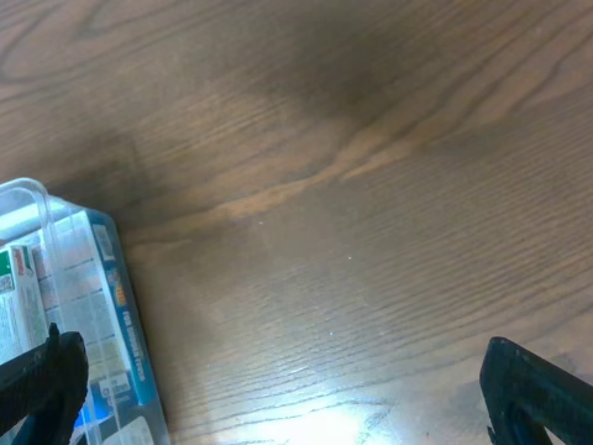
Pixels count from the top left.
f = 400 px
Between the surface at (6, 31) and the surface at (588, 377), the more distant from the lens is the surface at (6, 31).
Taking depth into account, the surface at (122, 124) and the surface at (588, 377) are 17.1 in apart.
The distance from the camera to the surface at (420, 367) is 12.3 in.
The distance of the surface at (565, 355) from the surface at (573, 17) is about 10.3 in.
Seen from the camera, the surface at (518, 194) lies at a depth of 12.3 in.
Going straight from the surface at (420, 367) to the surface at (6, 31) covers 20.5 in.
The distance between the lens and the surface at (122, 124) is 14.8 in.
The estimated depth of the surface at (565, 355) from the camera is 11.7 in.
